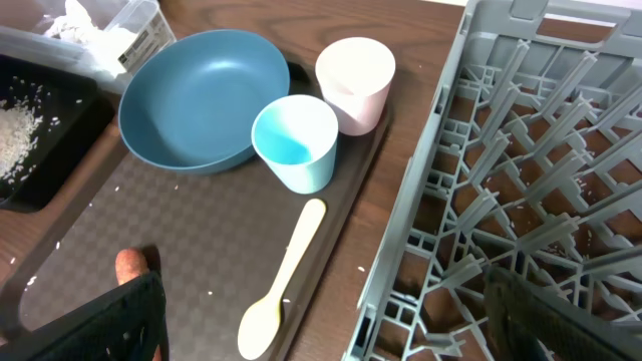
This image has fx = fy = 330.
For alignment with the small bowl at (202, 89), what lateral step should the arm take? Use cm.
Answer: 15.5 cm to the left
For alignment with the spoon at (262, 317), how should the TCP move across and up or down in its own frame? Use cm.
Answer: 5.1 cm to the left, 16.5 cm down
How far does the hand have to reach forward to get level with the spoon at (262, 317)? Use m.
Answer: 0.143 m
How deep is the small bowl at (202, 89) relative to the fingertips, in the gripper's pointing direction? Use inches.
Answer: 14.4 in
